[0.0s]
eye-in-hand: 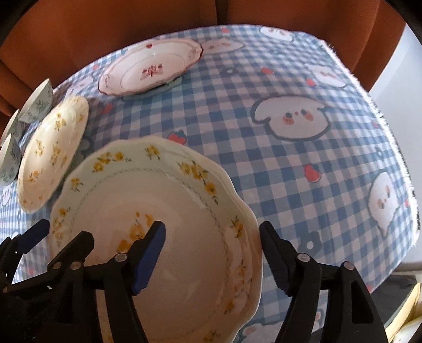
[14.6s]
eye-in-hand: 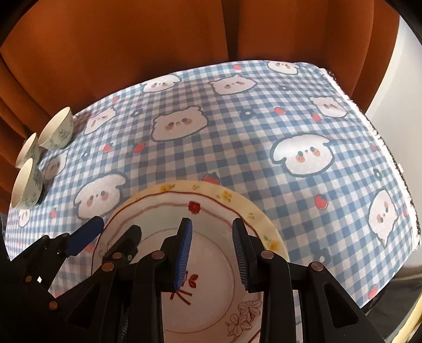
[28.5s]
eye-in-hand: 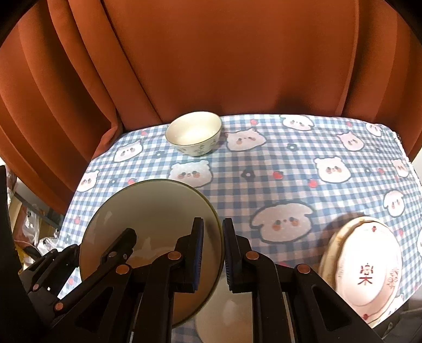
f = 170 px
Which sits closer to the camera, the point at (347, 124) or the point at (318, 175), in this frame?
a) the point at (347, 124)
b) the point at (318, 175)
b
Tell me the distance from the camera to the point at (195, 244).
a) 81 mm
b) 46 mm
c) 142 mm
a
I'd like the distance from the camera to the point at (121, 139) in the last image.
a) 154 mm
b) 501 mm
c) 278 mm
b
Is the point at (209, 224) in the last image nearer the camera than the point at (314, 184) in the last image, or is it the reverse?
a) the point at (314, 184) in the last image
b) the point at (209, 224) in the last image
b
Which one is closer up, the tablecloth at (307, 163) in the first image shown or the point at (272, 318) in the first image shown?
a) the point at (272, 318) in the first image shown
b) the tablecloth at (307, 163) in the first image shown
a
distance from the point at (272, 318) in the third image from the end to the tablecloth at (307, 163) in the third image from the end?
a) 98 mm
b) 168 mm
b
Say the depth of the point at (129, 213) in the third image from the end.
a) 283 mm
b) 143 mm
b
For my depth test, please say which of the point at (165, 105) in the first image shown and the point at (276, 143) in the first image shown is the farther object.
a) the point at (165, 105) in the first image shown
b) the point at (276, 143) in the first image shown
a
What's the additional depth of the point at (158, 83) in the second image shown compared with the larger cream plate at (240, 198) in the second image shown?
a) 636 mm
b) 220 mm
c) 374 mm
b
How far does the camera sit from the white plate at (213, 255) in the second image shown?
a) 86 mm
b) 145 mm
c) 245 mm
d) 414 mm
b
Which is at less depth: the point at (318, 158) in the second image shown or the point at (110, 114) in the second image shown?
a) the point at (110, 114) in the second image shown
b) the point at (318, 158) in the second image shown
b
